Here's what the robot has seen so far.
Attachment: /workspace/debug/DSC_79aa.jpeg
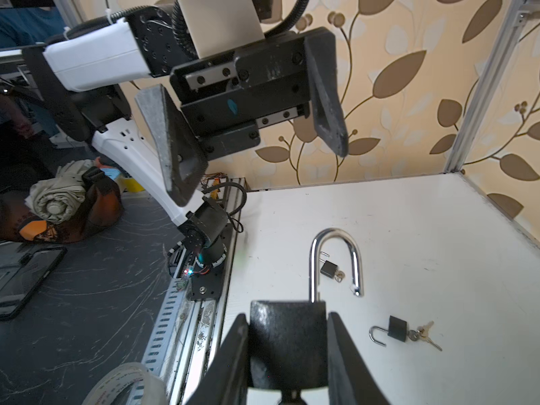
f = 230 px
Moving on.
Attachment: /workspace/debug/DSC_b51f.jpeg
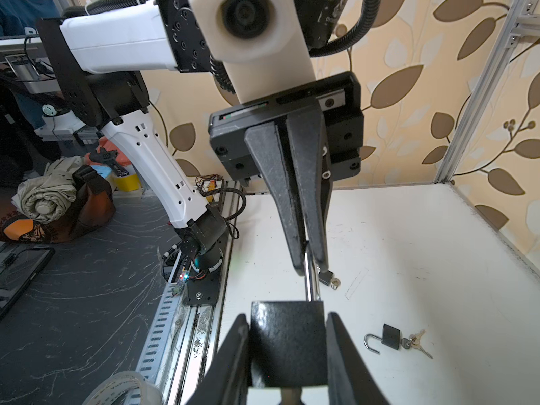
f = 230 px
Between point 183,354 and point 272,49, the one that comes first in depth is point 272,49.
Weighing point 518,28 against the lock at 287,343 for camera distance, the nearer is the lock at 287,343.
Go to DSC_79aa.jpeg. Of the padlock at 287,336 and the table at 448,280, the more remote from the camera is the table.
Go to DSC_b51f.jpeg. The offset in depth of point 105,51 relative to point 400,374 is -8.8cm.
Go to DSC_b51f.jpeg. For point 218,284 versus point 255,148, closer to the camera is point 255,148.
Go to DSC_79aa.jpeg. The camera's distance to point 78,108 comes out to 35.9cm.
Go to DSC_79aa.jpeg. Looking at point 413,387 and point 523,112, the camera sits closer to point 413,387.
